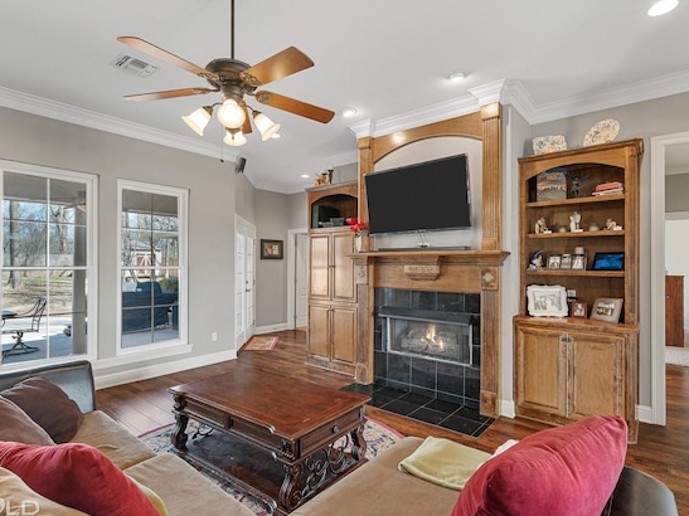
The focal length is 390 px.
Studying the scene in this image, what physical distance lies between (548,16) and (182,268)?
449 cm

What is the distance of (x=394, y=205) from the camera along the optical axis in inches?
156

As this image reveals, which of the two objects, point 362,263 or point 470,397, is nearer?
point 470,397

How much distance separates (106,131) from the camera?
429 centimetres

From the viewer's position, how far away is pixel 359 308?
441 centimetres

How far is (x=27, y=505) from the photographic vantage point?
2.58 ft

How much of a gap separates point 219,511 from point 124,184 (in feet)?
13.4

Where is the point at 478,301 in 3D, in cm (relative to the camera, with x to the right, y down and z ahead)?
(125, 41, 355)

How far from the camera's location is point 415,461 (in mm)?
1667

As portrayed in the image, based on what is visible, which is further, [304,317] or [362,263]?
[304,317]

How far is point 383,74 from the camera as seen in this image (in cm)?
319

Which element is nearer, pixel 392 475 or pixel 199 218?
pixel 392 475

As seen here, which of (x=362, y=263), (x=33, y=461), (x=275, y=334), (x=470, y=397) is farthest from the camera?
(x=275, y=334)

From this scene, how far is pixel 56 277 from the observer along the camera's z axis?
4.02 meters

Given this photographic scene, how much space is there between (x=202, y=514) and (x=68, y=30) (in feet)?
10.1

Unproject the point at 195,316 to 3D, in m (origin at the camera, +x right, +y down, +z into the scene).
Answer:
(-1.90, 0.76, 5.00)

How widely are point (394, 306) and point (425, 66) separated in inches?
92.0

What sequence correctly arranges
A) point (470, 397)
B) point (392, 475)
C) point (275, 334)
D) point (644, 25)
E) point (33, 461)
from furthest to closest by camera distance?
point (275, 334)
point (470, 397)
point (644, 25)
point (392, 475)
point (33, 461)

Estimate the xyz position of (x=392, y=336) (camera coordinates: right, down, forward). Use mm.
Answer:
(531, 870, 4221)

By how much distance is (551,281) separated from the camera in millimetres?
3718

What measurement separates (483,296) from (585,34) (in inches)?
82.5

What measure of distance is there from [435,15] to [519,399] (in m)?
3.09

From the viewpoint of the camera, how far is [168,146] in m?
4.78
